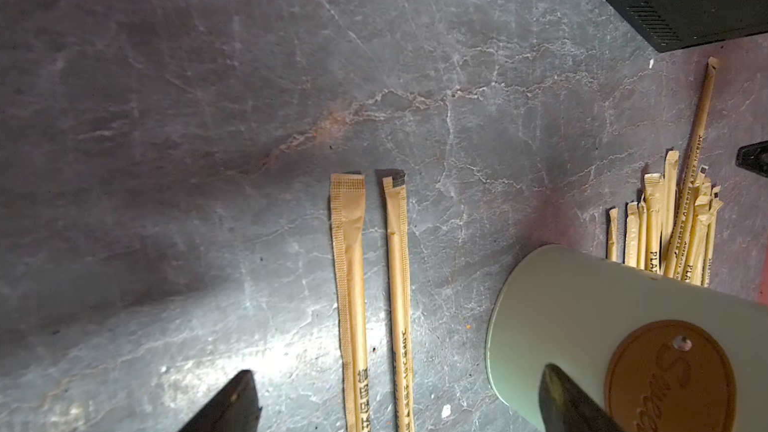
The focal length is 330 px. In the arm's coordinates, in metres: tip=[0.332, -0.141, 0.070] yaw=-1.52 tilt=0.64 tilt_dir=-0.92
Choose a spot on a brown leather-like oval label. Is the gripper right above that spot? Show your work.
Brown leather-like oval label: pixel (671, 381)
Spot straight below the gripper: (326, 304)
Error right in the picture ≈ 0.107 m
Error up in the picture ≈ -0.022 m
Picture right, in the arm's axes = (cos(yaw), sin(yaw)) = (cos(-1.52), sin(-1.52)) = (0.051, -0.999)
Picture up, in the arm's axes = (-sin(yaw), cos(yaw)) = (0.999, 0.051)
Move = error right × picture right + error up × picture up = 0.107 × (0.051, -0.999) + (-0.022) × (0.999, 0.051) = (-0.017, -0.108) m
Goal = tip + move = (0.332, -0.141) + (-0.017, -0.108) = (0.315, -0.249) m
Length of the move = √((-0.017)² + (-0.108)²) = 0.109 m
Lined up (within 0.02 m)? 0.109 ≥ 0.02, so no
